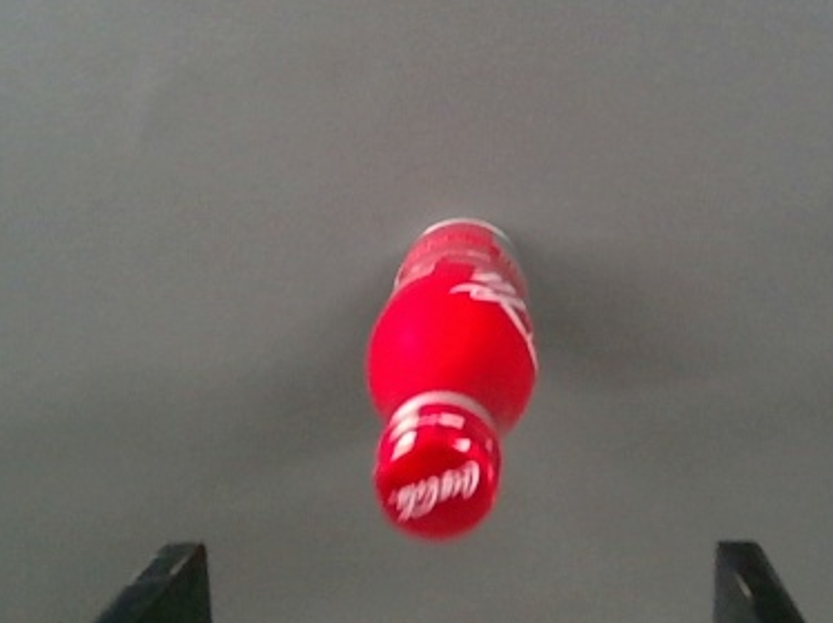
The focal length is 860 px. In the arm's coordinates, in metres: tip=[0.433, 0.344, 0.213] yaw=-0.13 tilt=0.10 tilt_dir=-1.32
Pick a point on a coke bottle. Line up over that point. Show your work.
Coke bottle: pixel (448, 345)
Spot straight below the gripper: (458, 437)
Offset right in the image: about -0.003 m
Offset up in the image: about 0.011 m
Image right, in the arm's axes = (cos(yaw), sin(yaw)) = (cos(-0.13), sin(-0.13)) = (0.992, -0.130)
Image up, in the arm's axes = (-sin(yaw), cos(yaw)) = (0.130, 0.992)
Move = offset right * image right + offset up * image up = -0.003 * (0.992, -0.130) + 0.011 * (0.130, 0.992) = (-0.002, 0.011) m
Goal = tip + move = (0.433, 0.344) + (-0.002, 0.011) = (0.431, 0.355) m
Distance to move = sqrt((-0.002)^2 + 0.011^2) = 0.011 m
Lined up already (within 0.02 m)? 0.011 < 0.02, so yes
